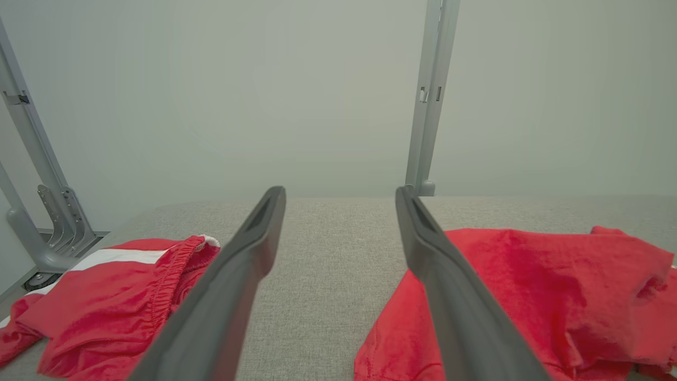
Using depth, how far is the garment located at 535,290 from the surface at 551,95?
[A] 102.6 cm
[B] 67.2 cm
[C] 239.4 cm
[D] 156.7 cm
B
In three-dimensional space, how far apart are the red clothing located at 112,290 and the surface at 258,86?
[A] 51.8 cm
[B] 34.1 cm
A
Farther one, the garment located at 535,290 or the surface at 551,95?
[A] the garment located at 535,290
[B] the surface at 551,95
B
